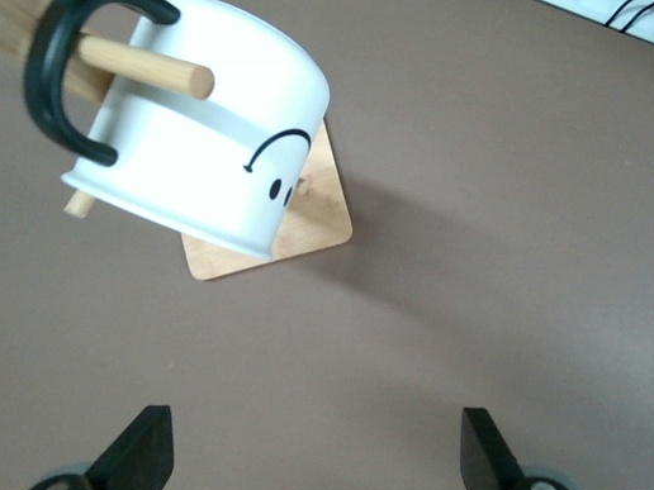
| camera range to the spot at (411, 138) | 46.1cm. |
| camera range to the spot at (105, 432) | 48.9cm. |
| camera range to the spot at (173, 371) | 48.3cm. |
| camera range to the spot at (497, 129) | 44.9cm. |
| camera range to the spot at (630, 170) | 43.1cm. |
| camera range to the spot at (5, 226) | 51.7cm. |
